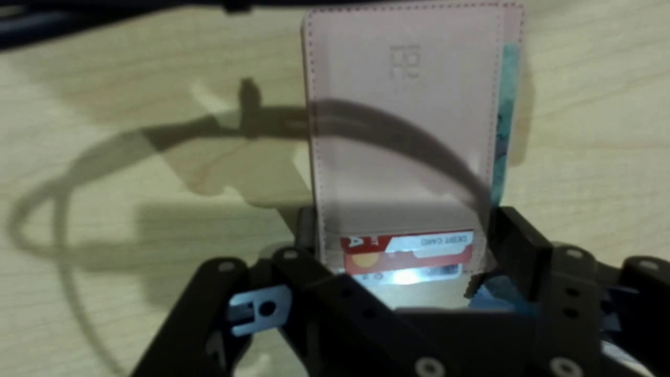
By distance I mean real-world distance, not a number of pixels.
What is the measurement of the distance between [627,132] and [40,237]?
24.6cm

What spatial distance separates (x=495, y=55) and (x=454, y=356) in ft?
0.33

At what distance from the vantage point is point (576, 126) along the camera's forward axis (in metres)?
0.16

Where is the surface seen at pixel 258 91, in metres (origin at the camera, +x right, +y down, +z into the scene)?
(-0.029, -0.036, 0.142)

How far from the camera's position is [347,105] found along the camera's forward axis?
0.14 meters

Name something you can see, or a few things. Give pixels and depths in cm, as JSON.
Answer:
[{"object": "pink wallet", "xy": [403, 173], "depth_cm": 14.4}]

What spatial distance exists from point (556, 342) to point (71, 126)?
16.2 cm

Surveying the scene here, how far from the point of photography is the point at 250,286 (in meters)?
0.11

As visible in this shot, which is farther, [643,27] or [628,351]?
[643,27]

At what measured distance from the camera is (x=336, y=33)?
12.7 cm

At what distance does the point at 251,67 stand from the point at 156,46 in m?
0.03

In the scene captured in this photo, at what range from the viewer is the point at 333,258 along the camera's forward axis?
15.4 centimetres

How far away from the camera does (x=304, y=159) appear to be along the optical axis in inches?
5.98

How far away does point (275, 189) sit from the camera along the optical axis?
15.5cm

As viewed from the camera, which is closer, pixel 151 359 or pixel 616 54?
pixel 151 359

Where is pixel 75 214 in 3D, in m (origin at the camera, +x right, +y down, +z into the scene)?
(-0.102, 0.010, 0.150)

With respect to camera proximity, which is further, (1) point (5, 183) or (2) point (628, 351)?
(1) point (5, 183)

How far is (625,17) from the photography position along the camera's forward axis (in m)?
0.15
